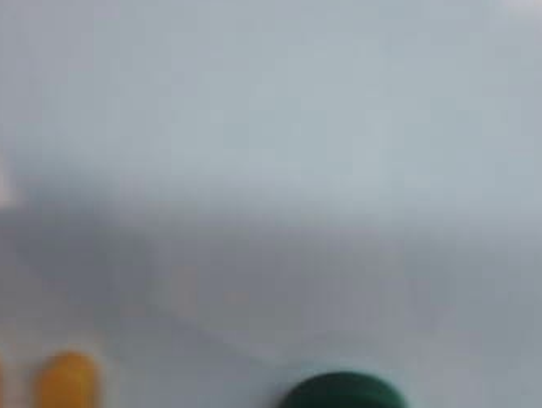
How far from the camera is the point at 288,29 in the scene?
0.321 feet

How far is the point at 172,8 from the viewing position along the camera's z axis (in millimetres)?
98

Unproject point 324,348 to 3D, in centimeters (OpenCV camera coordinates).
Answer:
(0.8, 2.2, 11.2)

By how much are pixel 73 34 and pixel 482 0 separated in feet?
0.172

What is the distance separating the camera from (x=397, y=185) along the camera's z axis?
0.339 feet

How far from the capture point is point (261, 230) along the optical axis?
10.7cm

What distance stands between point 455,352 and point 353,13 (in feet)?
0.173

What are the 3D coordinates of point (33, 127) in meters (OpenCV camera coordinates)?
(-0.031, -0.010, 0.104)

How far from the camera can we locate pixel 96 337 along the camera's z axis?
114 millimetres

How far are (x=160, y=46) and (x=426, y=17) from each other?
3.4 cm

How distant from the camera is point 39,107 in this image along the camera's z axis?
103mm

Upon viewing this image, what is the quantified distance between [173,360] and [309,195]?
3.4 centimetres

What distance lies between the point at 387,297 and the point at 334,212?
0.016 meters

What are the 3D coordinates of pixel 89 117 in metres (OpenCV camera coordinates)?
(-0.024, -0.011, 0.103)

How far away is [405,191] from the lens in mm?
104

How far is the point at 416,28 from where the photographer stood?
0.097m

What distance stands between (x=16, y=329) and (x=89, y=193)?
25mm

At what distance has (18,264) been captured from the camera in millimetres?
111
